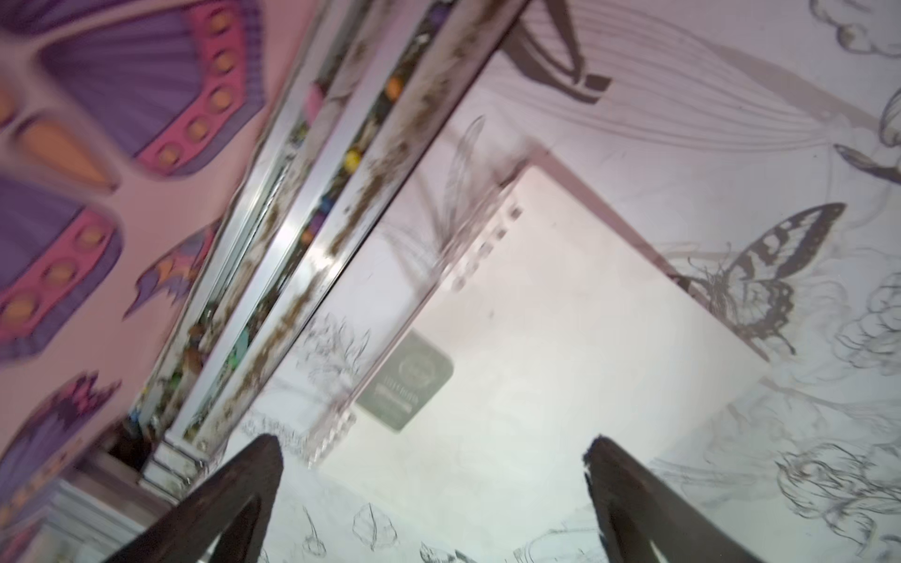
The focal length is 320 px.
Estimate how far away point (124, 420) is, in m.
0.287
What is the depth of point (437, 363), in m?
0.161
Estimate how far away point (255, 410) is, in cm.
19.8
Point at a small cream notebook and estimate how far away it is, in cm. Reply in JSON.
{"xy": [580, 348], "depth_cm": 15.2}
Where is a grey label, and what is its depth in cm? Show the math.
Pixel: (417, 368)
Endpoints: (382, 365), (428, 401)
Apparent size = √((428 - 382)² + (401 - 365)²) = 58 px
Physical size ≈ 3.1 cm
Depth = focal length × physical size / apparent size = 320 × 3.1 / 58 = 17.1 cm
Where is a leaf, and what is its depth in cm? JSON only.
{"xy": [373, 528], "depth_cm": 22.9}
